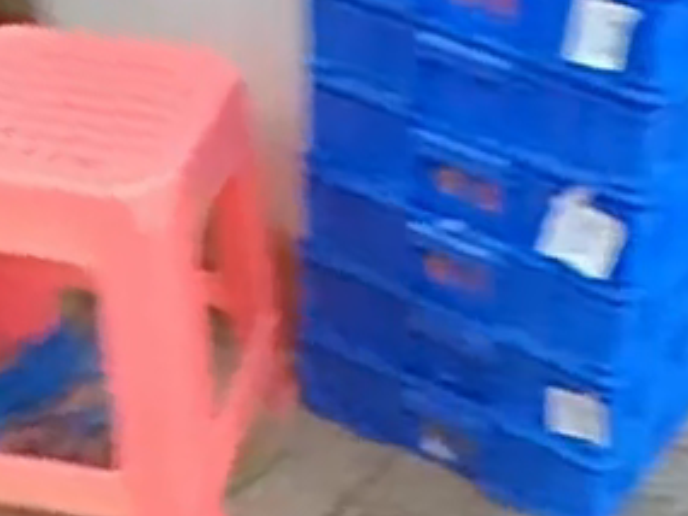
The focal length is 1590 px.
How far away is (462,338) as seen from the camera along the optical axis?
1334mm

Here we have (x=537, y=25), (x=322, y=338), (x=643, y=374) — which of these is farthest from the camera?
(x=322, y=338)

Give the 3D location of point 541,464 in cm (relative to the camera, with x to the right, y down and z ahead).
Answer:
(17.0, 17.8, 135.7)

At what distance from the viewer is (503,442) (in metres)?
1.363

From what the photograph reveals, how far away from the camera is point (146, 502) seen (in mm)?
1352

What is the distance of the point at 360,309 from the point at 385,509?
18.2cm

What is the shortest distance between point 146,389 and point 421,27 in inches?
15.52

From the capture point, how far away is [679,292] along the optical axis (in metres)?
1.270

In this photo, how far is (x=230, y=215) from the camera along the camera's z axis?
1.393 metres

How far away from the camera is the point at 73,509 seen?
4.457ft

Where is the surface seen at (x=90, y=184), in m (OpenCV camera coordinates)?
(-0.191, -0.056, 1.226)

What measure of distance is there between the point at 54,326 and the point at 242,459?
22.0 centimetres

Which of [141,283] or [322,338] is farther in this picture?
[322,338]

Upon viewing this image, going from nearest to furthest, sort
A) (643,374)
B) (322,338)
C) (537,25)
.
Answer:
(537,25)
(643,374)
(322,338)

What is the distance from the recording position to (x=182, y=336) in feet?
4.406

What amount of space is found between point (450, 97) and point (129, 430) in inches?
15.81

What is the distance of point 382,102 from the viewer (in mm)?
1250

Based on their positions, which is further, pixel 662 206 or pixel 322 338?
pixel 322 338

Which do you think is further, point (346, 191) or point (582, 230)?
point (346, 191)

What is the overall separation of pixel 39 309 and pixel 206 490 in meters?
0.268

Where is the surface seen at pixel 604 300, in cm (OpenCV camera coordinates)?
(20.4, 3.3, 123.1)

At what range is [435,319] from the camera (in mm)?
1341

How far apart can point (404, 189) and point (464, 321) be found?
0.126 meters
